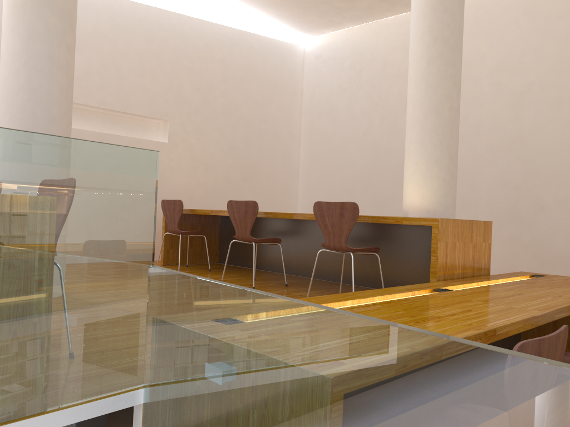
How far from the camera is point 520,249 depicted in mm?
5064

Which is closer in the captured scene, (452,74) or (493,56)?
(452,74)

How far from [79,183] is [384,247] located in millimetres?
3060

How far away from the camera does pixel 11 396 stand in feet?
4.27

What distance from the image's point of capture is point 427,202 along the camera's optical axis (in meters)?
3.93

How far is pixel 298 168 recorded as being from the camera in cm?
735

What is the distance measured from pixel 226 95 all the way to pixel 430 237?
361 cm

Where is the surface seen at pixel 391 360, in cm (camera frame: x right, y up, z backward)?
(18, -25, -85)

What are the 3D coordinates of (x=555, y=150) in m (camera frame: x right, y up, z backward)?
(2.67, 0.62, -4.86)

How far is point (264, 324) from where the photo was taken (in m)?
1.13

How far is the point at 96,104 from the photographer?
17.0ft

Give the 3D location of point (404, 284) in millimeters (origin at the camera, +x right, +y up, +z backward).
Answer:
(961, -569, -3954)

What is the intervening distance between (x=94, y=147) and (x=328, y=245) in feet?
6.97

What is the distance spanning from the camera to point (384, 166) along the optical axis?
20.6 feet

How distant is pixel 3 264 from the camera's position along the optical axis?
1277 millimetres

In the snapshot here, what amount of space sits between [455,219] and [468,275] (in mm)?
424

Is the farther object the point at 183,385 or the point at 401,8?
the point at 401,8

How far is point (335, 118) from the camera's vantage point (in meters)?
6.89

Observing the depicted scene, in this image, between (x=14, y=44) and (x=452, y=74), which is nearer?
(x=14, y=44)

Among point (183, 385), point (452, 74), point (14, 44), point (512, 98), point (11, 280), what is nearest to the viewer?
point (11, 280)

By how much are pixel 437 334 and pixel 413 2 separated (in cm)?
392

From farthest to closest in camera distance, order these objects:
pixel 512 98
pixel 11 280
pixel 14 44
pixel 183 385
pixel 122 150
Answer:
1. pixel 512 98
2. pixel 14 44
3. pixel 122 150
4. pixel 183 385
5. pixel 11 280

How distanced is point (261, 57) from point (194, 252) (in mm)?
2966
